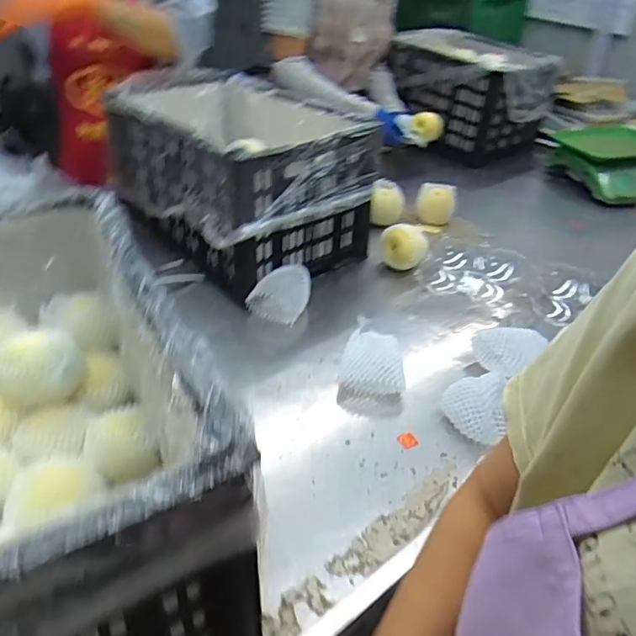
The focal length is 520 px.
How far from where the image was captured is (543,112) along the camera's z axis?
1.682 metres

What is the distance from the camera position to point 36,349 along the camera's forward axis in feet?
1.943

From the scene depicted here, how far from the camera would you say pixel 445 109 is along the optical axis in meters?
1.632

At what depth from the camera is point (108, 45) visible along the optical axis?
112.7 cm

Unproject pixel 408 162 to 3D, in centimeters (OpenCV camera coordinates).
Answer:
(27.7, -47.5, 160.1)

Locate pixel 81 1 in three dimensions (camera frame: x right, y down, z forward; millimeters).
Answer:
(-434, -581, 959)

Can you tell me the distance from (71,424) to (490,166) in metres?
1.460

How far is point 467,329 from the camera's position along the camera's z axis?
939 mm

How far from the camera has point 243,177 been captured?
874mm

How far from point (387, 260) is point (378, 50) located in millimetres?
866

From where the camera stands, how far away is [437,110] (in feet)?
5.293

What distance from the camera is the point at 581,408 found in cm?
25.9

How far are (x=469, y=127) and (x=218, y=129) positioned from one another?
0.802 metres

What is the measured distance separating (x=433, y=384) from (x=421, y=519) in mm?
255

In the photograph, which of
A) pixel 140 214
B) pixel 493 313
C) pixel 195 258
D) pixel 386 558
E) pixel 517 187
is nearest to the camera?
pixel 386 558

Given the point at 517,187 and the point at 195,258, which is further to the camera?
the point at 517,187

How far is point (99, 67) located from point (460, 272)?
927 mm

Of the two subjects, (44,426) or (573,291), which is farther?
(573,291)

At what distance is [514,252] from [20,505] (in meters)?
0.959

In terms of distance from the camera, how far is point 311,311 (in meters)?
1.022

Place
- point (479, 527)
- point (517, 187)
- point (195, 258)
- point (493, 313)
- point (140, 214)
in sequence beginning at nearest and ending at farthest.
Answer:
point (479, 527) → point (493, 313) → point (195, 258) → point (140, 214) → point (517, 187)

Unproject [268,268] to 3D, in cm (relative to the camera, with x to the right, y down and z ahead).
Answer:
(-9.3, -9.3, 99.2)
